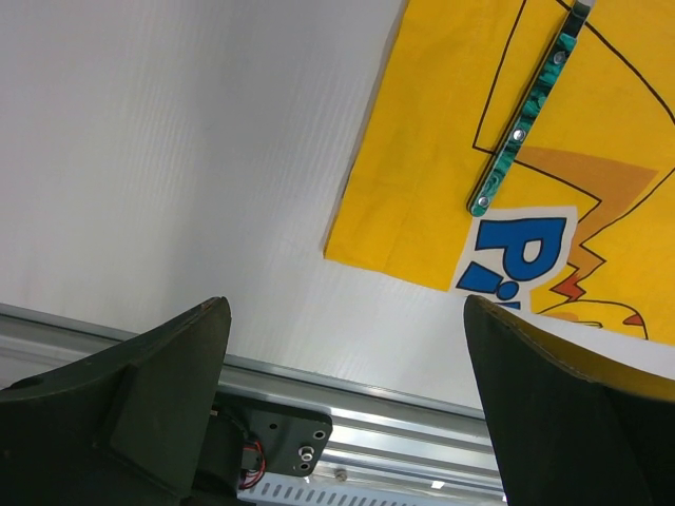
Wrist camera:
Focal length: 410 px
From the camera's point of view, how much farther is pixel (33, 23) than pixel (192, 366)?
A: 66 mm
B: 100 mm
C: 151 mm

B: 100 mm

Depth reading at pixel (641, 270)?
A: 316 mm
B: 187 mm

A: 316 mm

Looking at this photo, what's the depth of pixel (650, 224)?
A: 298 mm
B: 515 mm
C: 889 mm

A: 298 mm

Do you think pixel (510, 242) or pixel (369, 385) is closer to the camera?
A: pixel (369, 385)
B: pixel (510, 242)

B: pixel (510, 242)

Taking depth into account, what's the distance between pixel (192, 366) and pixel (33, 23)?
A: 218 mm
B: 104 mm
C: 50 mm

A: 218 mm

